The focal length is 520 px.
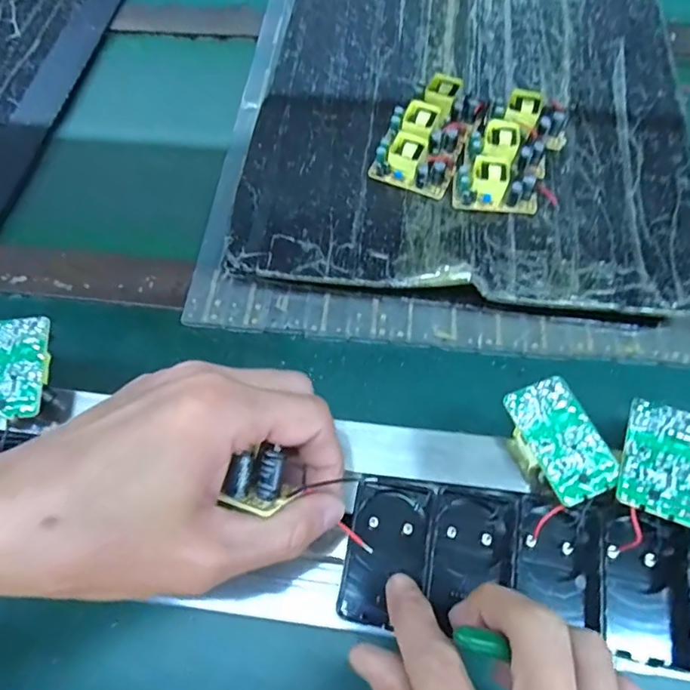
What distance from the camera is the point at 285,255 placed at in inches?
15.67

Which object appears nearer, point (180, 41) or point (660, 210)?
point (660, 210)

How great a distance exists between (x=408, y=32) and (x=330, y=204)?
225mm

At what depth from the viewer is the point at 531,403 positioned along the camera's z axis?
288 mm

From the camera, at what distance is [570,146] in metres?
0.434

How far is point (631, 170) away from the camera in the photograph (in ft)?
1.371

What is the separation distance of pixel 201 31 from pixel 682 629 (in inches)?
27.58

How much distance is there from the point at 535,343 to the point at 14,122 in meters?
0.547

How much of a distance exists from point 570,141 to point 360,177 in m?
0.178

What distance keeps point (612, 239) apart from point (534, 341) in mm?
95

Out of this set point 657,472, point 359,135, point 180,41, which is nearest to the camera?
point 657,472

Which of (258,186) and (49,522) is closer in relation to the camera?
(49,522)

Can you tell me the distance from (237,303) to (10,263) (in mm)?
241

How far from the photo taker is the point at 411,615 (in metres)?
0.222

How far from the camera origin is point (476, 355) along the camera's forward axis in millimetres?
394

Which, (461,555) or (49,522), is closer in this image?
(49,522)

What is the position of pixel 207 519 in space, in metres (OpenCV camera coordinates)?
(-0.050, 0.063, 0.188)

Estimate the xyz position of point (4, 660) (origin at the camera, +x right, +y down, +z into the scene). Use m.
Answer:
(-0.227, 0.210, 0.349)

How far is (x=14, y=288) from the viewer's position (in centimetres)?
44.3

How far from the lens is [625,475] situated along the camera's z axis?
10.52 inches

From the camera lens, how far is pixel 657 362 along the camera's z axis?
38.2cm

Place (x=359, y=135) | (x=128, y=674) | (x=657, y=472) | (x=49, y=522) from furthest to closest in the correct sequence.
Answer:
(x=359, y=135) → (x=128, y=674) → (x=657, y=472) → (x=49, y=522)

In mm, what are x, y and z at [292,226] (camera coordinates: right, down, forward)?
(-41, -92, 409)
